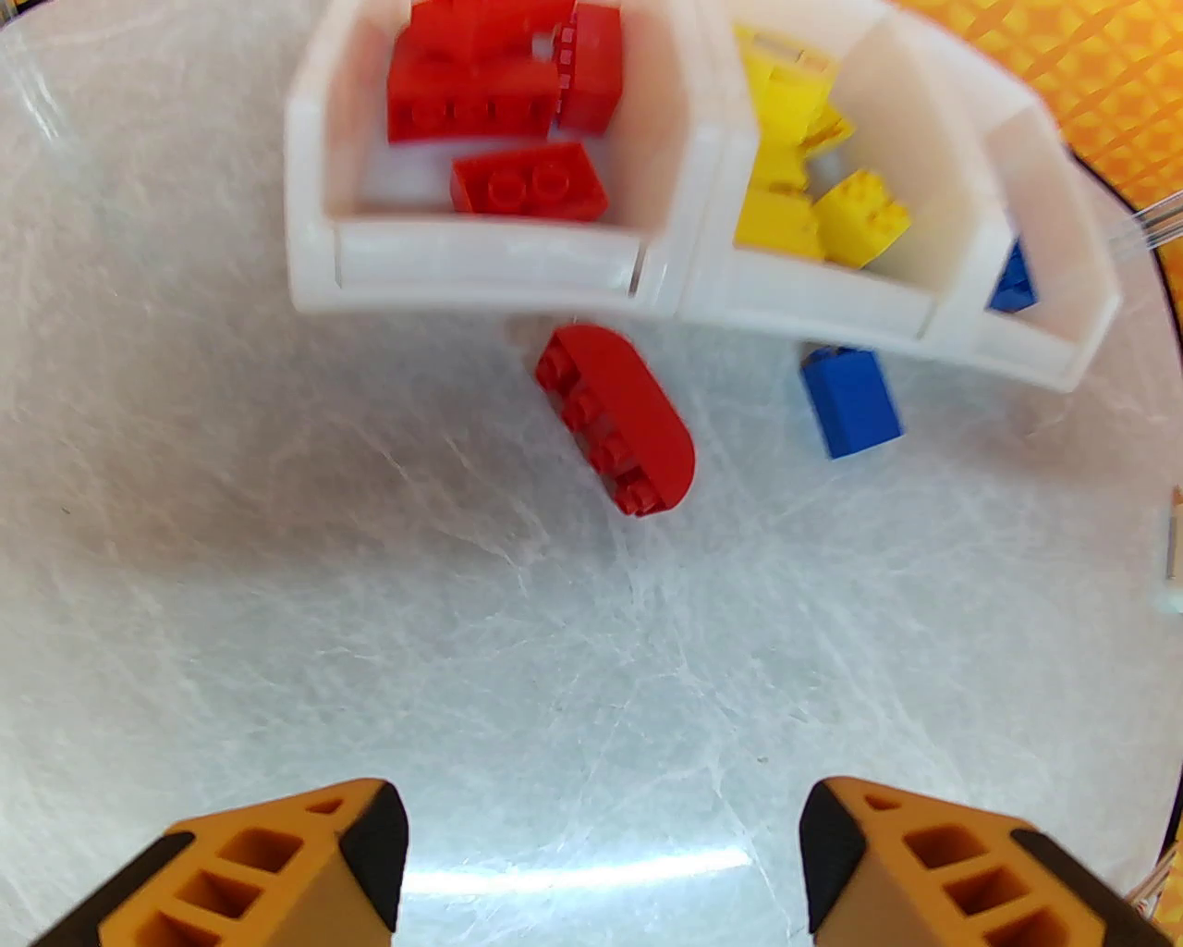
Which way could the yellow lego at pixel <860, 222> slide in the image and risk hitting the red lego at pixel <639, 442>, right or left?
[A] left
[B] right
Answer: A
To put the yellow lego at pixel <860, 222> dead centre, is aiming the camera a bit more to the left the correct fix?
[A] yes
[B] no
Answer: B
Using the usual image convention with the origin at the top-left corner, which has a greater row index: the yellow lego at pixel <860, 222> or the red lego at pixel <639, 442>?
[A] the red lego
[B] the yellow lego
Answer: A
